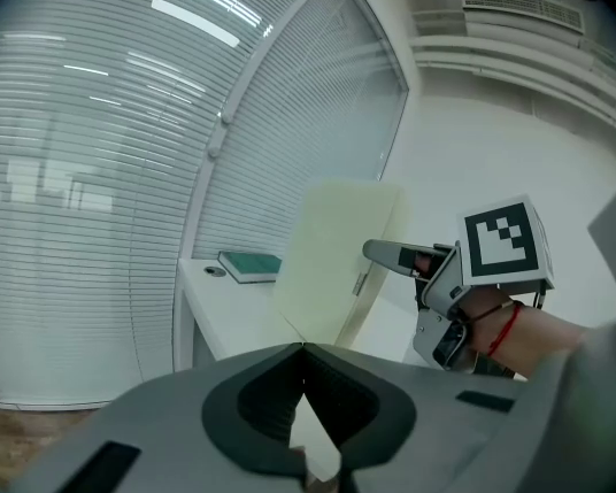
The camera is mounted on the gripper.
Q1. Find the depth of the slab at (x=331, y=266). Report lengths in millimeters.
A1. 297

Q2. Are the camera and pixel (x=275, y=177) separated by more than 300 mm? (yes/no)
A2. yes

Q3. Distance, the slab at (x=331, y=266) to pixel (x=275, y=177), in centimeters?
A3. 48.3

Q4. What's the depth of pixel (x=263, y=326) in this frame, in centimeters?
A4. 32.9

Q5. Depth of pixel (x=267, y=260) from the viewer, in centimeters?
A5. 65.5

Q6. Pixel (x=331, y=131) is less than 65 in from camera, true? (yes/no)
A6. yes

